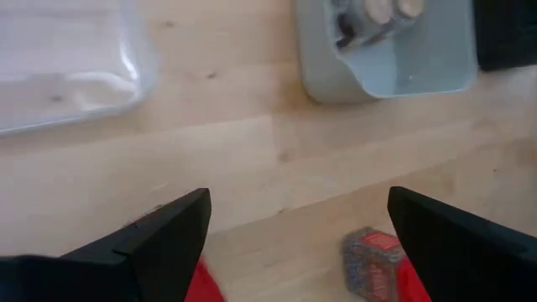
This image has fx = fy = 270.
[request] In the hand cam, gripper up or down to aim squarely at the red boxy spice block at x=381, y=276? Return JSON.
[reply] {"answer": "down"}
[request] Estimate how much forward motion is left before the fingertips draw even with the red boxy spice block at x=381, y=276. Measure in centimetres. Return JSON.
[reply] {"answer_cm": 9.1}
[request] Identify whether the red boxy spice block at x=381, y=276 is left or right of the gripper in the image. Return JSON.
[reply] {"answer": "right"}
